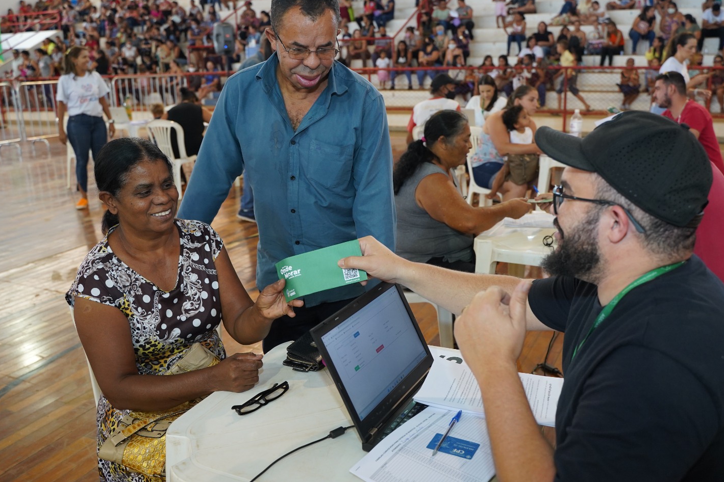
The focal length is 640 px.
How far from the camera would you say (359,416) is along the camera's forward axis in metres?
1.41

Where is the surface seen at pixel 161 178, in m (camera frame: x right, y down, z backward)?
(-0.63, -0.20, -2.04)

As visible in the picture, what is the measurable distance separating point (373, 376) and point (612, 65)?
10608 millimetres

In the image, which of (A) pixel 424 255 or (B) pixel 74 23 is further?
(B) pixel 74 23

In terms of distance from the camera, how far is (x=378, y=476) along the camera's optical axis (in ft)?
4.30

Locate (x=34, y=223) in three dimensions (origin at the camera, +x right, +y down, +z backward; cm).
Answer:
(-331, -17, -653)

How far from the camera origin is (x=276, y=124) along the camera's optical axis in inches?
82.1

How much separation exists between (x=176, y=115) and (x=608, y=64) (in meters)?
7.86

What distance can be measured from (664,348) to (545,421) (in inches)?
21.5

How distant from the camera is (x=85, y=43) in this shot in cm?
1924

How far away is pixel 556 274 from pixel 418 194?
1972 mm

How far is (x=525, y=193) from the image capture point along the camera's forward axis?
547 centimetres

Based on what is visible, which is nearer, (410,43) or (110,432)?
(110,432)

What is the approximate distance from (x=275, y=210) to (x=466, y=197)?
3.65 m

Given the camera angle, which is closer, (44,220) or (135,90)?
(44,220)

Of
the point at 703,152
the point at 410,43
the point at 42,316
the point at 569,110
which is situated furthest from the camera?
the point at 410,43

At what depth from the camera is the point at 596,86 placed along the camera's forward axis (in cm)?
1057

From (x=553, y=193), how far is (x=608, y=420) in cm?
49

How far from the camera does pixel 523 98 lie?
5468mm

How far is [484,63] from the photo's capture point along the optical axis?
1163cm

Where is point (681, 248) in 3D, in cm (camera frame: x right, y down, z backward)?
(58, 1, -115)

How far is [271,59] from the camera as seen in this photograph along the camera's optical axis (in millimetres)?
2113

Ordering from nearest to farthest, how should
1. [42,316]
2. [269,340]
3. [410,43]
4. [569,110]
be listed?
[269,340], [42,316], [569,110], [410,43]
